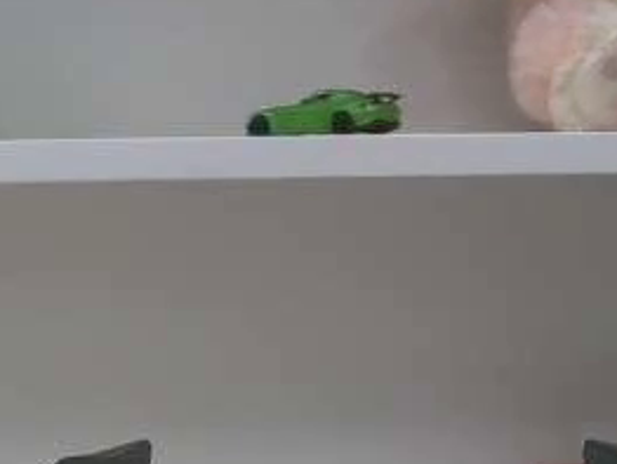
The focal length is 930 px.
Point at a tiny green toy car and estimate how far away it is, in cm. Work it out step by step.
Position in the image: (335, 109)
Endpoints: (255, 113), (398, 110)
Size in pixels = √((398 − 255)² + (113 − 110)²) = 143 px
Physical size ≈ 7.4 cm
Depth = focal length × physical size ÷ size in pixels = 930 × 7.4 ÷ 143 = 48.1 cm
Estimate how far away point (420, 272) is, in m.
0.65
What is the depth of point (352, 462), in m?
0.66
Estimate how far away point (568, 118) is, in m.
0.44
